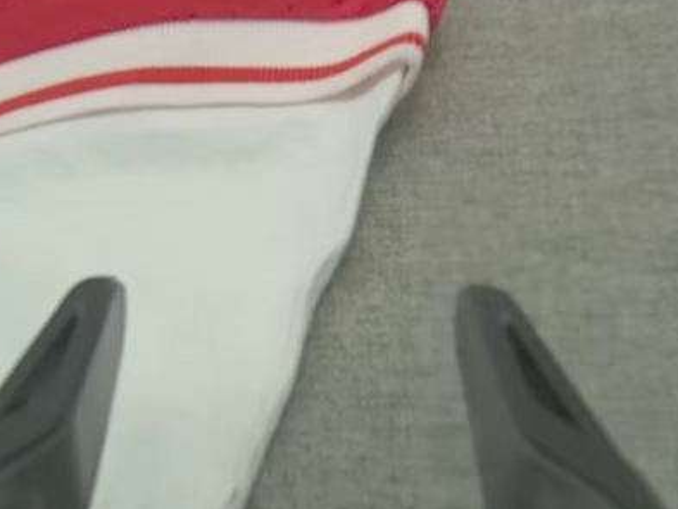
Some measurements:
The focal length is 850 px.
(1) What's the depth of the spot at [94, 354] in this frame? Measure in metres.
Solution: 0.090
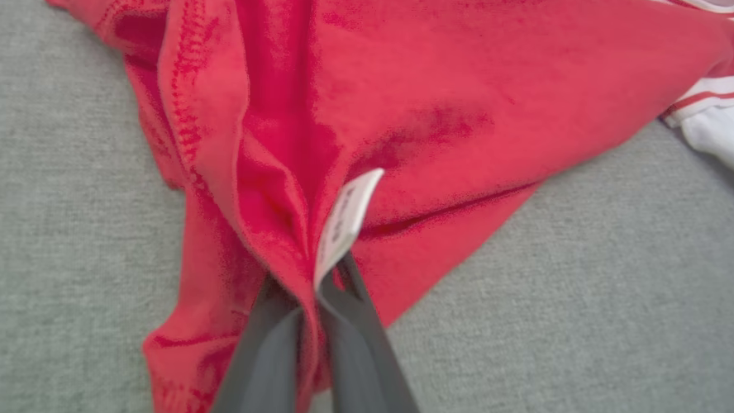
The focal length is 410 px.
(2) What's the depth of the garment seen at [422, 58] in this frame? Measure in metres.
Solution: 0.147
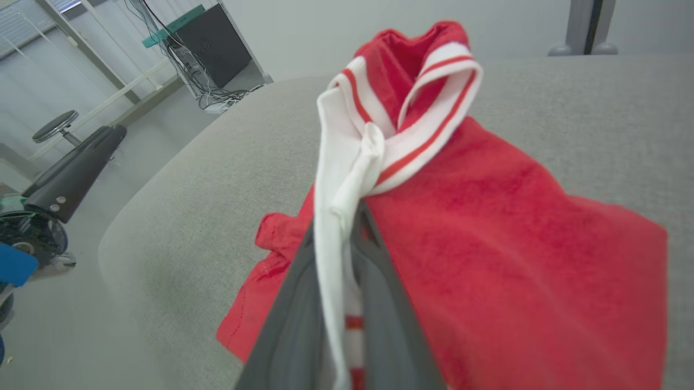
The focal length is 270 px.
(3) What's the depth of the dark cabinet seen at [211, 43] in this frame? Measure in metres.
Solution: 1.951
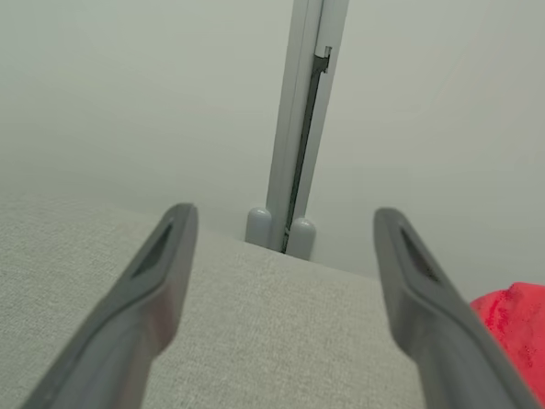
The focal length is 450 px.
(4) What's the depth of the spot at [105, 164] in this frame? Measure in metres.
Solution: 0.788
